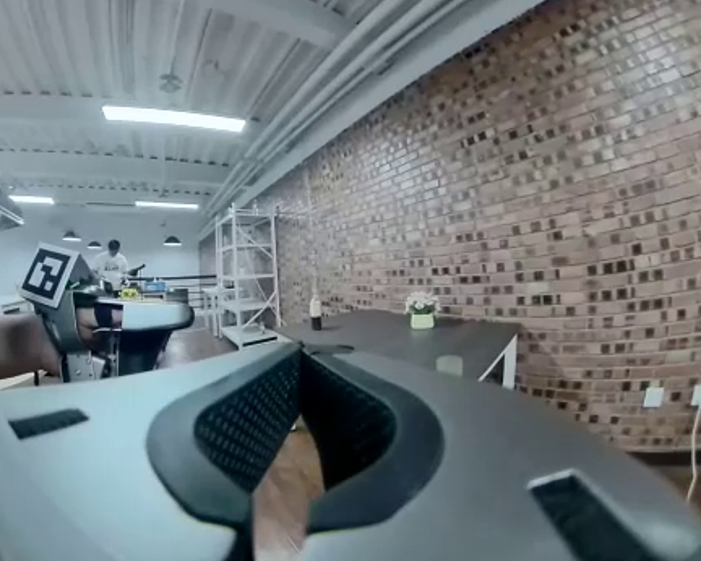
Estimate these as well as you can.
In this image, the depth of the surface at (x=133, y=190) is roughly 3.4 metres.
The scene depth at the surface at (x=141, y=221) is 3.6 metres.
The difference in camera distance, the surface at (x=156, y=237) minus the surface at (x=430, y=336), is 2.5 metres.
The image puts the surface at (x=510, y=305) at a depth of 1.3 metres.
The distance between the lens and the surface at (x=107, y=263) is 2.3 metres.
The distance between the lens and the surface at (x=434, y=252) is 1.6 metres.
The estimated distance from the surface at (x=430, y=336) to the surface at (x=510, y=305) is 0.5 metres.
